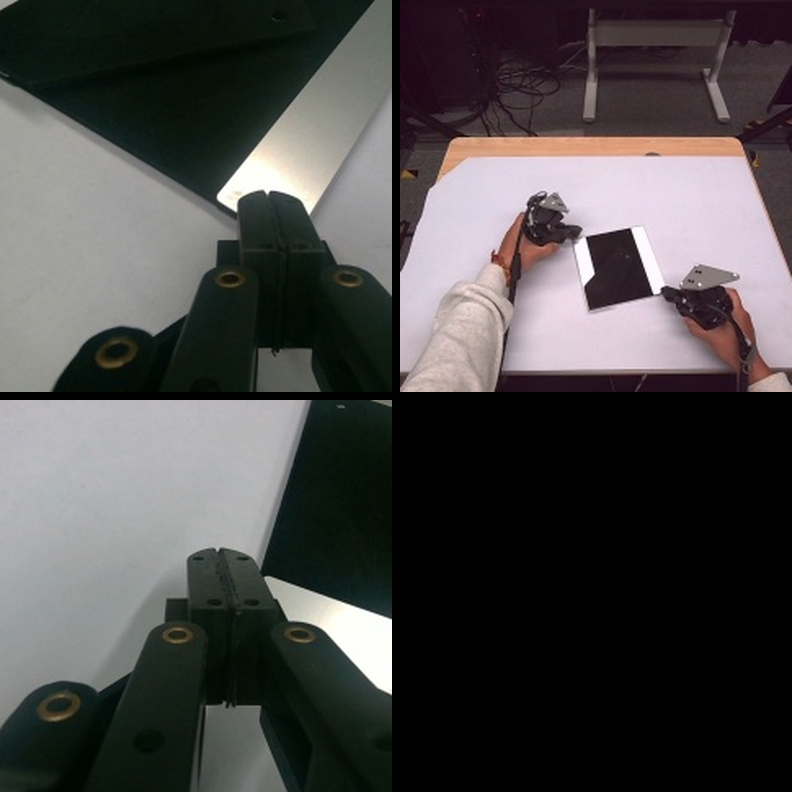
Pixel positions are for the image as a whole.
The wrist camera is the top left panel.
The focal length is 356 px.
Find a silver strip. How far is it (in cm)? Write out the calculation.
Position in the image: (334, 105)
Opposite edges: (309, 83), (365, 128)
Span in the image = sqrt((365 - 309)**2 + (128 - 83)**2) = 72 px
Physical span ~ 2.9 cm
Depth = focal length * physical span / span in the image = 356 * 2.9 / 72 = 14.3 cm
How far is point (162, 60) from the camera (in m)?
0.143
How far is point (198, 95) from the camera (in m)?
0.131
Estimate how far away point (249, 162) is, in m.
0.110
